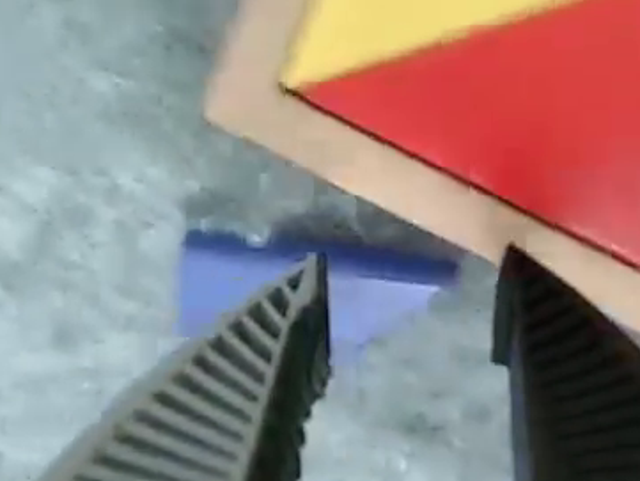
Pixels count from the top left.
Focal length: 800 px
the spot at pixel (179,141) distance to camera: 6.0 in
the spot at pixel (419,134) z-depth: 5.1 in
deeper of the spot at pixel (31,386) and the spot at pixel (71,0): The spot at pixel (31,386)
